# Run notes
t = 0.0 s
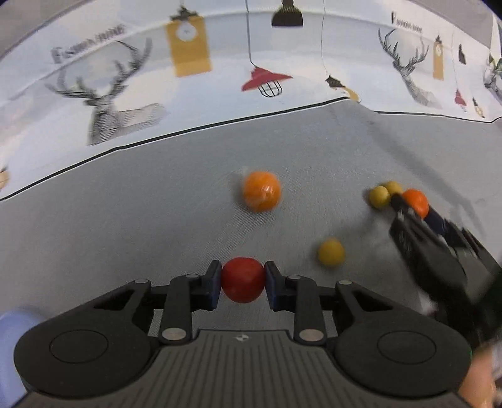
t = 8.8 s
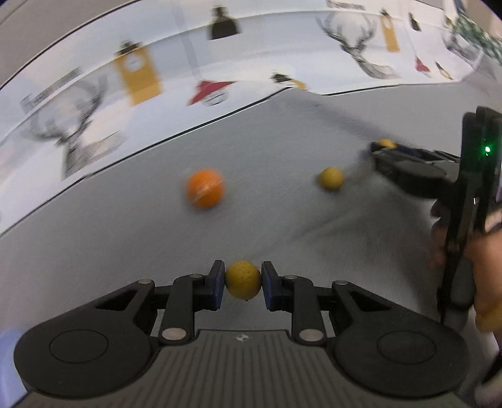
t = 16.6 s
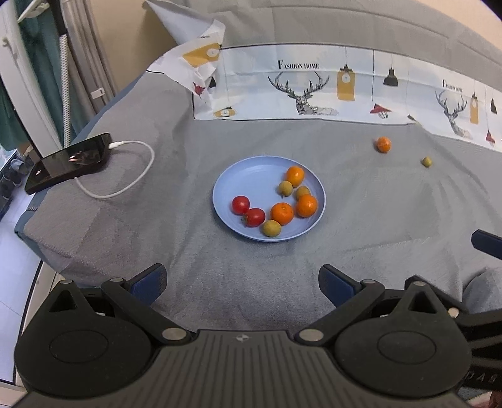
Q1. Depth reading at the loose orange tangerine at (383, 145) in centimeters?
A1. 47.4 centimetres

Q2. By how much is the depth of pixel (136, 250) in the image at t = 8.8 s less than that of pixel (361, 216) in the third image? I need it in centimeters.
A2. 17.2 centimetres

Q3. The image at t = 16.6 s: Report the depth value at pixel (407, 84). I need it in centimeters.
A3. 55.5 centimetres

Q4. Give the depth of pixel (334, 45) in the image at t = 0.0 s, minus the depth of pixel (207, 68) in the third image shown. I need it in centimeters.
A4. -25.5 centimetres

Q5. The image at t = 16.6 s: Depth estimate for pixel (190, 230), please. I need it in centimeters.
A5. 38.6 centimetres

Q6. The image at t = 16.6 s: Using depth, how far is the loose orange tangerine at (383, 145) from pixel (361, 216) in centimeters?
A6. 22.6 centimetres

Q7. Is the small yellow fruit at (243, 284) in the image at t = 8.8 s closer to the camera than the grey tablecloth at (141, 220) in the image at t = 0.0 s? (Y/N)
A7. Y

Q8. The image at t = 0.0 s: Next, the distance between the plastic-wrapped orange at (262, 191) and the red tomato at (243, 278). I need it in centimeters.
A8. 10.0 centimetres

